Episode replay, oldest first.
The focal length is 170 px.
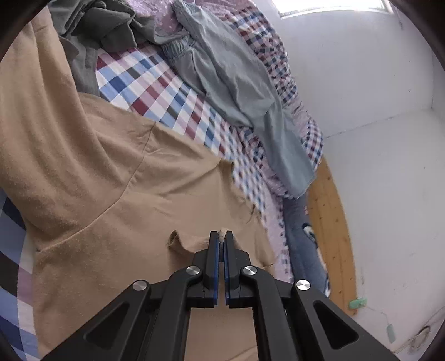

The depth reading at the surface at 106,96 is 14.7 centimetres.
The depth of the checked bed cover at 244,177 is 48.6 centimetres.
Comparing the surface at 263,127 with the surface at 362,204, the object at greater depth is the surface at 362,204.
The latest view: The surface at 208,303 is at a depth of 6.5 centimetres.
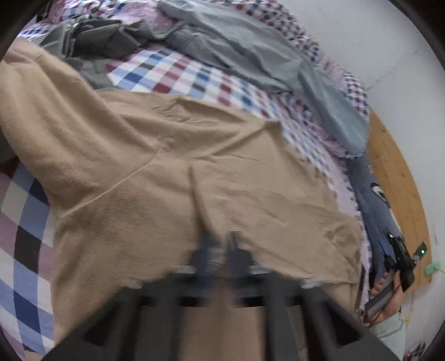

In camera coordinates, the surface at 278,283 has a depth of 6.9 centimetres.
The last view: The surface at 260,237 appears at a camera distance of 16.7 centimetres.
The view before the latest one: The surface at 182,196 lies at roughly 22.4 centimetres from the camera.
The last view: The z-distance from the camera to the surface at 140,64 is 19.9 centimetres.
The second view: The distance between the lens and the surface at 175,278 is 7.6 centimetres.
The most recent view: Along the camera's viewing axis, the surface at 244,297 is 6.6 centimetres out.
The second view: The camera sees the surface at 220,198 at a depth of 16.1 centimetres.
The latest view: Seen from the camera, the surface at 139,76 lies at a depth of 18.7 centimetres.
